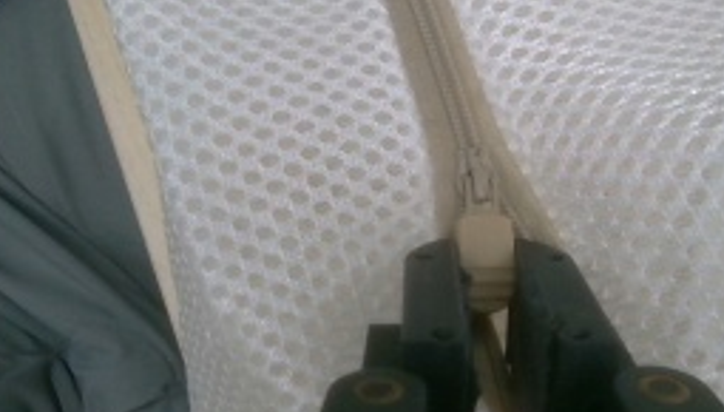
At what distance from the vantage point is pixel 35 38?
24.6 centimetres

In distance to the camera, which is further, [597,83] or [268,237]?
[597,83]

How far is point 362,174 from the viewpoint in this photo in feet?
0.322

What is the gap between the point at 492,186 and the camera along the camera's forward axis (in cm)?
9.5

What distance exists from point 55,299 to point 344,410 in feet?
0.642

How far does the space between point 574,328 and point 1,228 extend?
0.225m

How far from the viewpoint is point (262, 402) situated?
97 mm

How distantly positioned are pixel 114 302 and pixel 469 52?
168mm

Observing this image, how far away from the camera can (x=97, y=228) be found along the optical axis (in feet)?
0.782

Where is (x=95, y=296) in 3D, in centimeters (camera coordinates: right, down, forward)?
(-9.3, 3.2, 22.5)

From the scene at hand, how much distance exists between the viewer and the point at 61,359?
0.772 ft

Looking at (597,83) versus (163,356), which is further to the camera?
(163,356)

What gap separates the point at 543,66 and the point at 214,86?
6.8 centimetres

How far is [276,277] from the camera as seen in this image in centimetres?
9.7

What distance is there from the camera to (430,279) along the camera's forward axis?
0.269 ft

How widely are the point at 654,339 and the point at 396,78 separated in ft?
0.236

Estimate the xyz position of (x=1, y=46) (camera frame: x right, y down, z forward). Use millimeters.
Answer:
(-133, -59, 248)

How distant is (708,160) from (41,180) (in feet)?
0.734

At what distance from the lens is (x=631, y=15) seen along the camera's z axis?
0.136 m

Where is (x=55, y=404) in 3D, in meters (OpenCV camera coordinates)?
(-0.109, 0.071, 0.227)

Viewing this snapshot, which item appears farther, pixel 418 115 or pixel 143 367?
pixel 143 367

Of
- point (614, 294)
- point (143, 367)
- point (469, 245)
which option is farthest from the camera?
point (143, 367)

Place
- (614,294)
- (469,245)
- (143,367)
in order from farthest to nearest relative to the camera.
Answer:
(143,367) > (614,294) > (469,245)
